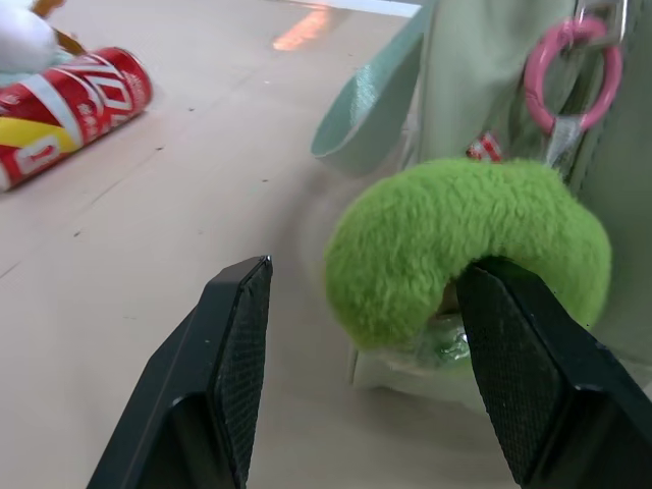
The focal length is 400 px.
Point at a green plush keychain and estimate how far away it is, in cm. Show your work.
Position in the image: (465, 250)
Endpoints: (325, 264), (607, 235)
Apparent span = sqrt((607 - 325)^2 + (264 - 235)^2) = 283 px
Actual span ≈ 6.3 cm
Depth = focal length * actual span / apparent span = 400 * 6.3 / 283 = 8.9 cm
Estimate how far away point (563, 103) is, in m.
0.111
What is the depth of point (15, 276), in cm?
22.0
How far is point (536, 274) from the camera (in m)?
0.085
